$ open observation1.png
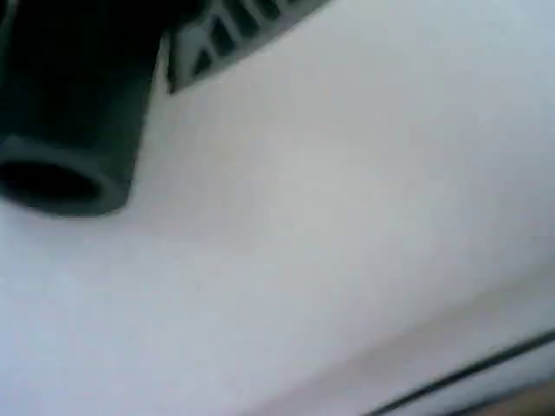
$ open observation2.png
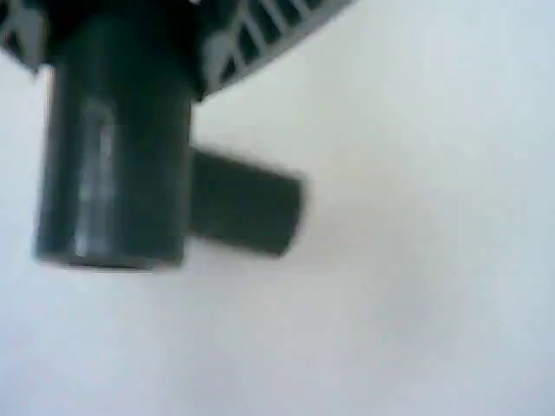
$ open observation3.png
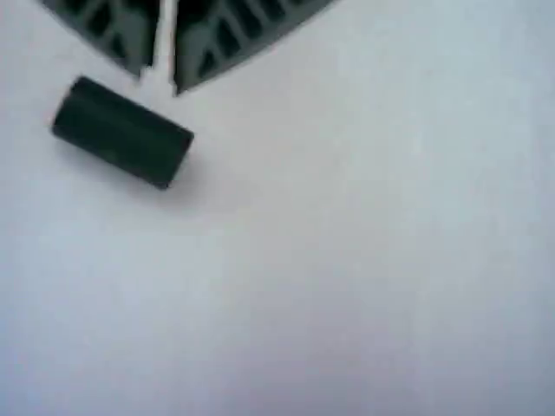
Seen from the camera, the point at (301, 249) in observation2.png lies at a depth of 21.2 centimeters.
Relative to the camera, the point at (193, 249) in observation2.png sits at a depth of 22.9 centimeters.
